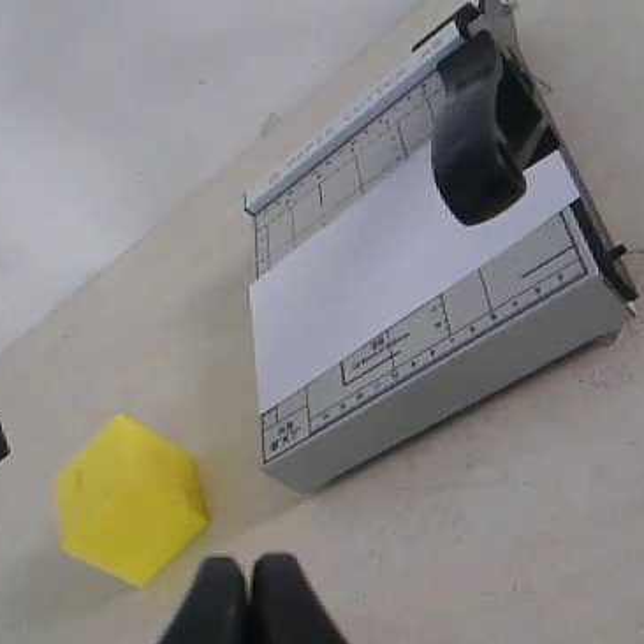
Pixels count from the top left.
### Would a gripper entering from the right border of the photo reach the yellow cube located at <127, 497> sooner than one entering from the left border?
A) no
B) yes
A)

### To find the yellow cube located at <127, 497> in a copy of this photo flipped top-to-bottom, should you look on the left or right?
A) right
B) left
B)

